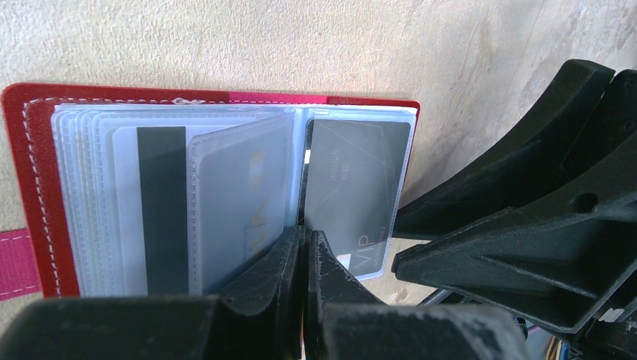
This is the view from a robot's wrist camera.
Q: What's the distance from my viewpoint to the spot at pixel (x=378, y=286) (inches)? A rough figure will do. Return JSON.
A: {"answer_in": 8}
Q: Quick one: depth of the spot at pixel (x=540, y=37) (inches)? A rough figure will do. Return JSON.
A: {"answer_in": 9}
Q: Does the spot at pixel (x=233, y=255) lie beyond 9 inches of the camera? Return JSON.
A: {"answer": false}
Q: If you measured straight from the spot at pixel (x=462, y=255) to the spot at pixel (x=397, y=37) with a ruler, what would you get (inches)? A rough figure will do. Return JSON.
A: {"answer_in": 4}
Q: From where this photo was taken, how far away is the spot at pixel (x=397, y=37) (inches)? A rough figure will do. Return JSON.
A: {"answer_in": 6}
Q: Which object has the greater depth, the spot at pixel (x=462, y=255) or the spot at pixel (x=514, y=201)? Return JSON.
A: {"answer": "spot at pixel (x=514, y=201)"}
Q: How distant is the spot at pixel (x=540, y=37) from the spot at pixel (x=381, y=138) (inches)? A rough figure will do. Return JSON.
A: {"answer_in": 7}
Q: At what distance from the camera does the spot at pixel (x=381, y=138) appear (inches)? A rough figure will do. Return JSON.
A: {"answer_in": 6}
